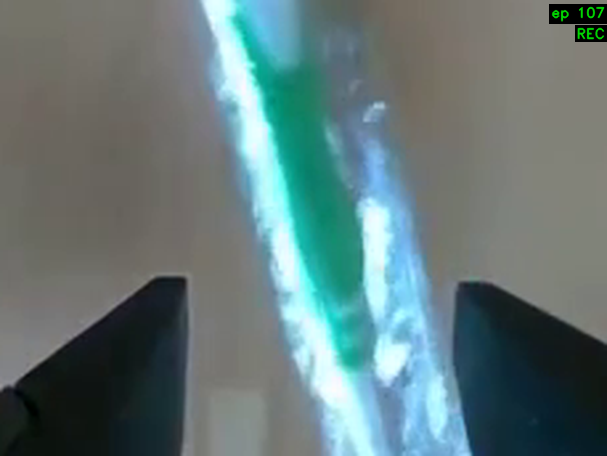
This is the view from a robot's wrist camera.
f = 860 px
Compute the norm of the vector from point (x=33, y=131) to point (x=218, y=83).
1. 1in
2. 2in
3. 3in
1
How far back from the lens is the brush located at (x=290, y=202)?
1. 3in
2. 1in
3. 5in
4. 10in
3
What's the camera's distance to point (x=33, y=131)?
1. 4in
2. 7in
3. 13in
1
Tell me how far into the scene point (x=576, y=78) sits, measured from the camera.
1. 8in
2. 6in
2
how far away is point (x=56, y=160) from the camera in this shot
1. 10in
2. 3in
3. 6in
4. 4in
4
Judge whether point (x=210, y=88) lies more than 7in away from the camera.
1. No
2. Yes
1
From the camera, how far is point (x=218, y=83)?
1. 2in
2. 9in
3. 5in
3
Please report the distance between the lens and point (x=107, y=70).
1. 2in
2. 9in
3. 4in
3
